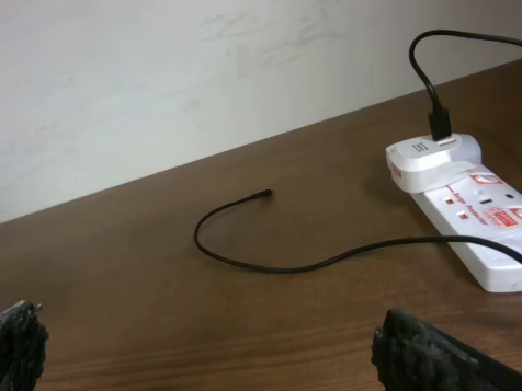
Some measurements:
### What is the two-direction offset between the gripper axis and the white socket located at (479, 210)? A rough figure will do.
21 centimetres to the right, 6 centimetres down

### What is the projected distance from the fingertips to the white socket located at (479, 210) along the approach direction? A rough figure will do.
about 18 centimetres

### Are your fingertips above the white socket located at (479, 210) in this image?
no

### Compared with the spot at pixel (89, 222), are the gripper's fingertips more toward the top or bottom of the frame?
bottom

